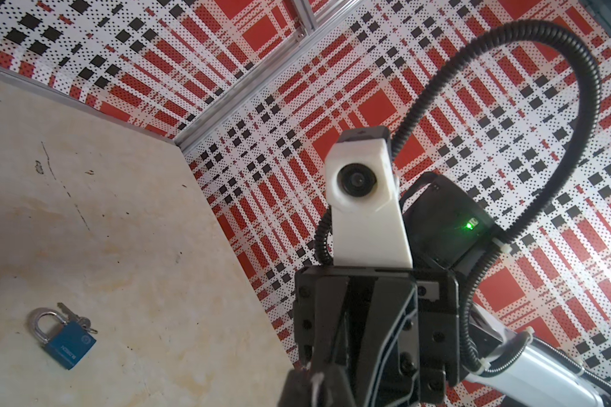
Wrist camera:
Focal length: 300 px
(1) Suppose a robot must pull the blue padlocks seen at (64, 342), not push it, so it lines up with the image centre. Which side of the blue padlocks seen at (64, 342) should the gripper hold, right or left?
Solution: right
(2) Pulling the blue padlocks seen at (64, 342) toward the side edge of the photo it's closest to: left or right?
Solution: left
